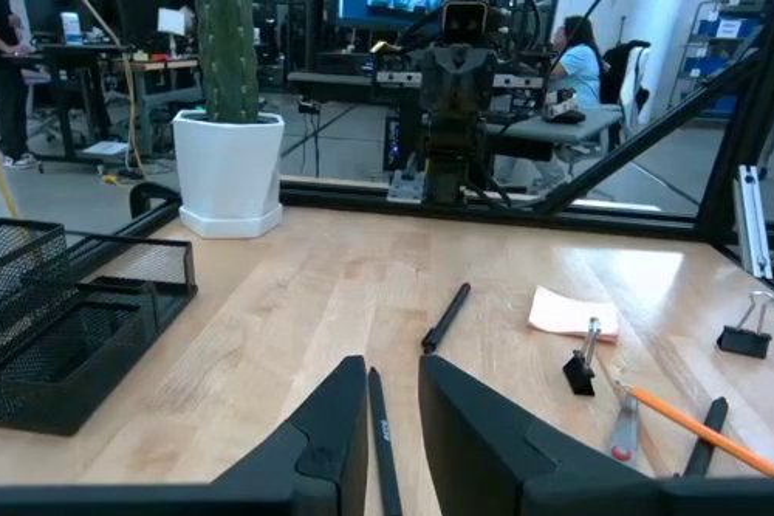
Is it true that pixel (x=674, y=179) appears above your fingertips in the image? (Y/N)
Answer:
Y
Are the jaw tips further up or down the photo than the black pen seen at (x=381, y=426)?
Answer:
up
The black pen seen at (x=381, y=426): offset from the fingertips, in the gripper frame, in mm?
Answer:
right: 14 mm, then down: 140 mm, then forward: 174 mm
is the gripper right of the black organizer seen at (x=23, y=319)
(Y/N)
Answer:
Y
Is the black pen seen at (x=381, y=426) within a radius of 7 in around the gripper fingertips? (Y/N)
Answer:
N
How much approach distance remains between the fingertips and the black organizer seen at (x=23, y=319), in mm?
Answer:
around 222 mm
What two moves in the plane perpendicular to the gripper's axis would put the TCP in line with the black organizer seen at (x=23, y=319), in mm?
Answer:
left: 235 mm, then down: 87 mm
